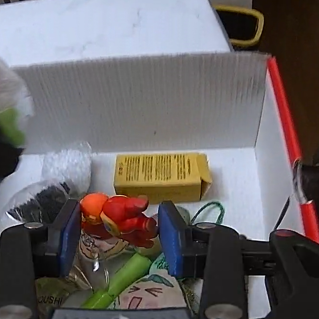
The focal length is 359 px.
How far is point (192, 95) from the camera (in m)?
0.280
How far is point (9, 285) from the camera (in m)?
0.066
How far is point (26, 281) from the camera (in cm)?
6.8
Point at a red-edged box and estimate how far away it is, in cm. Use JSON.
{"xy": [286, 110], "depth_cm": 20.9}
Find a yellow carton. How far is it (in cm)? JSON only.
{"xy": [161, 176], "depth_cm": 28.2}
